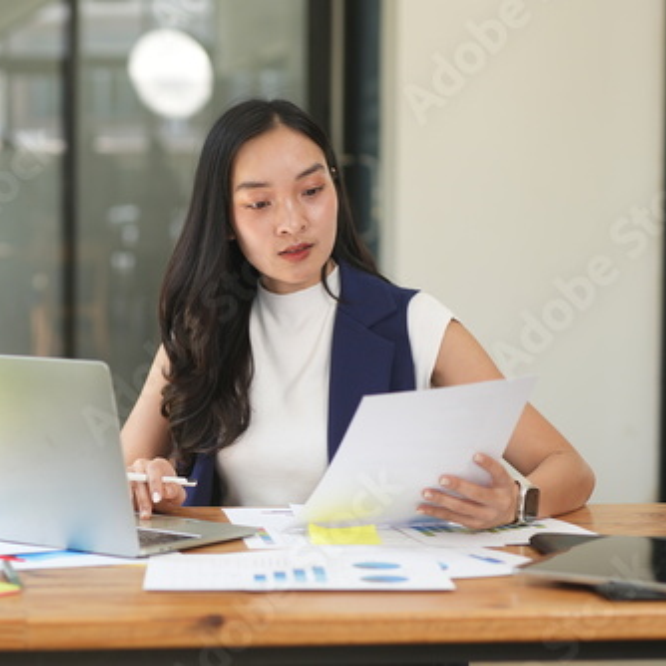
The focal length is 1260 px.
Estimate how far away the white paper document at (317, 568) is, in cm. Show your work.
Edges: (145, 570), (444, 570)
Physical size ≈ 34.1 cm
Size in pixels = 444 - 145 = 299 px
Depth = focal length · physical size / size in pixels = 1260 · 34.1 / 299 = 143.7 cm
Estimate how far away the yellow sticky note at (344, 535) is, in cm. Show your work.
Edges: (307, 534), (379, 535)
Physical size ≈ 9.3 cm
Size in pixels = √((379 - 307)² + (535 - 534)²) = 72 px
Depth = focal length · physical size / size in pixels = 1260 · 9.3 / 72 = 162.8 cm
